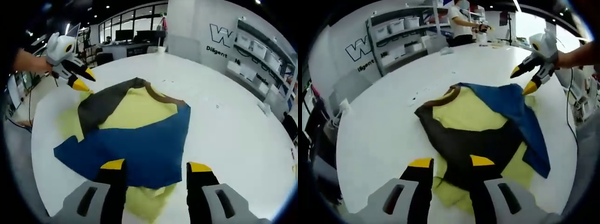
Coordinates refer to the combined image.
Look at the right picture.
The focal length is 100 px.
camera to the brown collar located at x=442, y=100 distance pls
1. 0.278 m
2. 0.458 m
1. 0.278 m
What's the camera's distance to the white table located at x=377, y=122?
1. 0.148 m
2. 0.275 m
2. 0.275 m
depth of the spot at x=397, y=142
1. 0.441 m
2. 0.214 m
2. 0.214 m
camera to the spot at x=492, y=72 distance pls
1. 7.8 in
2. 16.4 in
2. 16.4 in
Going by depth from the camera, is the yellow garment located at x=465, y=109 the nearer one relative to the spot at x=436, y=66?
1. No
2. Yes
2. Yes
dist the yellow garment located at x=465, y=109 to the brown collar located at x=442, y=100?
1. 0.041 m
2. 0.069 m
2. 0.069 m
